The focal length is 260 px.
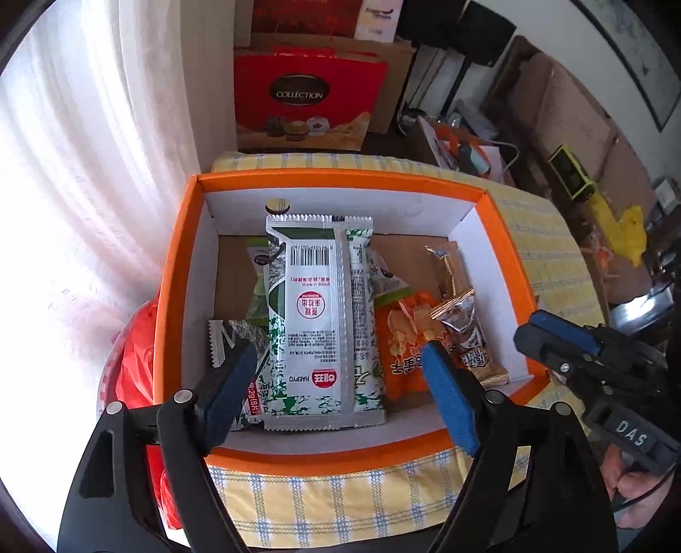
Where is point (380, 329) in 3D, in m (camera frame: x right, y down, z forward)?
(0.030, 0.040, 0.186)

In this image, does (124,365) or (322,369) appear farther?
(124,365)

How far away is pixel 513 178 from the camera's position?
67.6 cm

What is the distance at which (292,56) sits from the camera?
34.4cm

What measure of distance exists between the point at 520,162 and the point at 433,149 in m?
0.374

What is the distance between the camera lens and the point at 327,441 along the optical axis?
128 mm

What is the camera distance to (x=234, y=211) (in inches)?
7.62

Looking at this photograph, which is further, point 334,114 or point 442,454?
point 334,114

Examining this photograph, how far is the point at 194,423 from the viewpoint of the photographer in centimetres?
6.1

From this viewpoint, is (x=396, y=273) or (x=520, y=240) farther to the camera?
(x=520, y=240)

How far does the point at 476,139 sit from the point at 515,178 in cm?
18.0

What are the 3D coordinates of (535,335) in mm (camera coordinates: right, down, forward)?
(110, 34, 113)

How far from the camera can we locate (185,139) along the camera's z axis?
196 millimetres

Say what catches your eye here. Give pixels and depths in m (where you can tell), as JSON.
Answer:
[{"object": "red plastic bag", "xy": [132, 370], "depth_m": 0.241}, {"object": "orange box", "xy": [170, 298], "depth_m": 0.120}, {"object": "brown snack bar", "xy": [466, 340], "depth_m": 0.174}, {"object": "white curtain", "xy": [85, 170]}]

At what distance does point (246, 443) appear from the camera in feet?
0.385

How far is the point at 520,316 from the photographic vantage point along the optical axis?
0.163 meters

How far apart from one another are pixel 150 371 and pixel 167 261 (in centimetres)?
21.0

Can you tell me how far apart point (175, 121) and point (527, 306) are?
0.325 m
